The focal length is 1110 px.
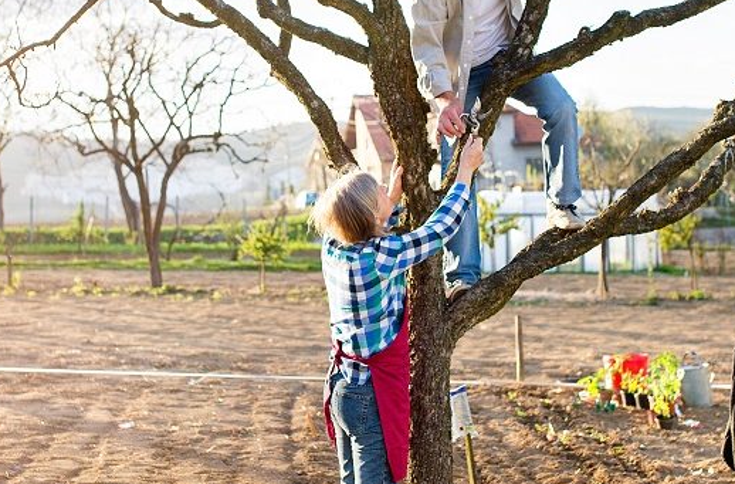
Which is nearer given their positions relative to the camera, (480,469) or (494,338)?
(480,469)

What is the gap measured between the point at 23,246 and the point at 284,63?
38095mm

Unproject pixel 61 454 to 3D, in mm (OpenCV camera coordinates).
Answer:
(-2222, 1545, 8092)

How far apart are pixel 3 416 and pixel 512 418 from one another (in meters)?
4.41

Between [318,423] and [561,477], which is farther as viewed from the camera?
[318,423]

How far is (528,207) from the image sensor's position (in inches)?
1172

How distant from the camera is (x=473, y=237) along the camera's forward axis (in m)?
4.95

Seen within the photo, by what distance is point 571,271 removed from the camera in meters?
29.0

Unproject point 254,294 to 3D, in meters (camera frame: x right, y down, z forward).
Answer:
(-2.31, 1.07, 22.71)

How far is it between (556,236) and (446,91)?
3.14 ft

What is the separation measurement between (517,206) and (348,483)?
25435 mm

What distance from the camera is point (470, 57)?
4477 mm

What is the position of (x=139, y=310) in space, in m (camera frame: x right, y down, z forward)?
(-4.13, 1.23, 20.10)

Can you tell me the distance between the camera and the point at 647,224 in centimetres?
480

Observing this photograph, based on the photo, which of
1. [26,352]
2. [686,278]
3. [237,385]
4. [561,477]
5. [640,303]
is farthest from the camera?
[686,278]

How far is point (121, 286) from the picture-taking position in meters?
25.1

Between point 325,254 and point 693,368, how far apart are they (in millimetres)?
6751

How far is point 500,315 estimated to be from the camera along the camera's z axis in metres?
18.8

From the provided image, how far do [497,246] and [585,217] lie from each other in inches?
908

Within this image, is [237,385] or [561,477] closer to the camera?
[561,477]

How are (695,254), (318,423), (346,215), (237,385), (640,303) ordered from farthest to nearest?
(695,254)
(640,303)
(237,385)
(318,423)
(346,215)

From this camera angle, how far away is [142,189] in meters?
25.3

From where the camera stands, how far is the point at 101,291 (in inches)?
934
